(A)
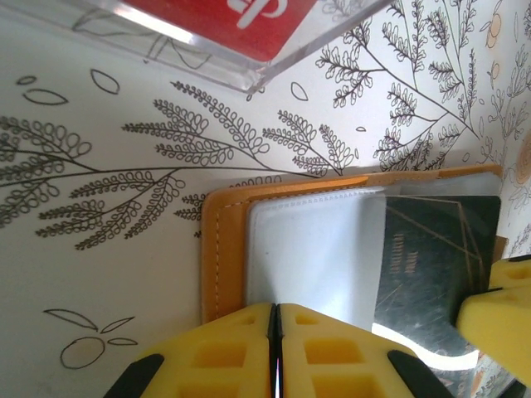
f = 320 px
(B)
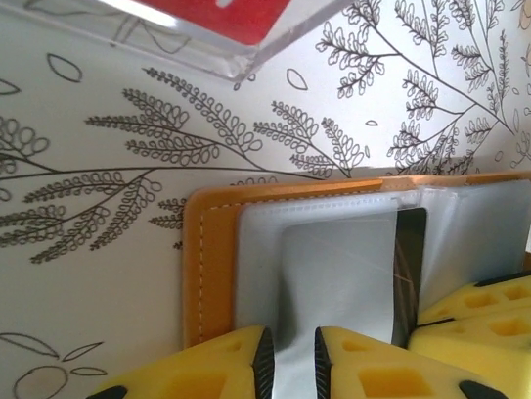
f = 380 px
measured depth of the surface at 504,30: 0.133 metres
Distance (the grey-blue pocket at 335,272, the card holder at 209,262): 0.036 metres
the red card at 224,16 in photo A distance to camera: 0.059 metres
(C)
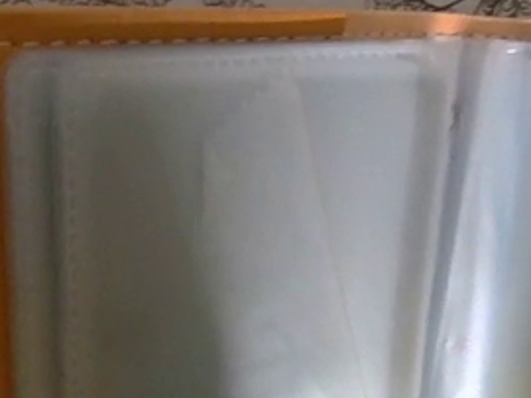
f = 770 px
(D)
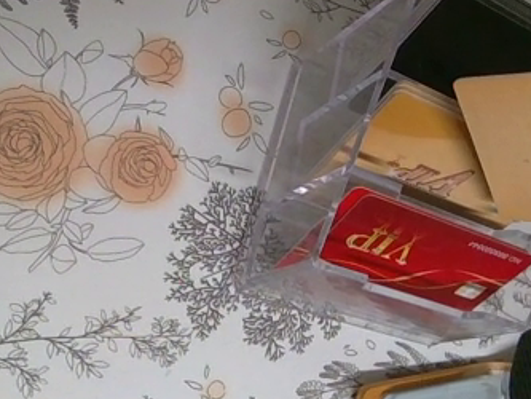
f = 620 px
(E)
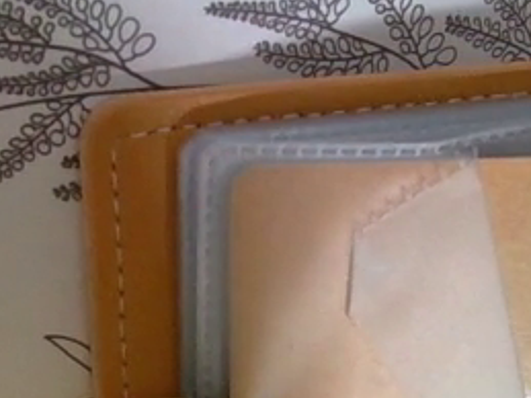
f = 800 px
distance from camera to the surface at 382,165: 0.087 metres
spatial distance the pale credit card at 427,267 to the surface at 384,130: 0.016 metres
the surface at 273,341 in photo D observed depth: 0.255 metres
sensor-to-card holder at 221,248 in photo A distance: 0.083 metres
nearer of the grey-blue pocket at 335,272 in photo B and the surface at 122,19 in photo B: The surface at 122,19 in photo B
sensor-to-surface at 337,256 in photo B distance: 0.100 metres
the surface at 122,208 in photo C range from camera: 0.090 metres
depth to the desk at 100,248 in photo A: 0.068 metres
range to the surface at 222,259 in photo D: 0.242 metres
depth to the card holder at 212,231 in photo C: 0.097 metres
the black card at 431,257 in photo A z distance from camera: 0.114 metres
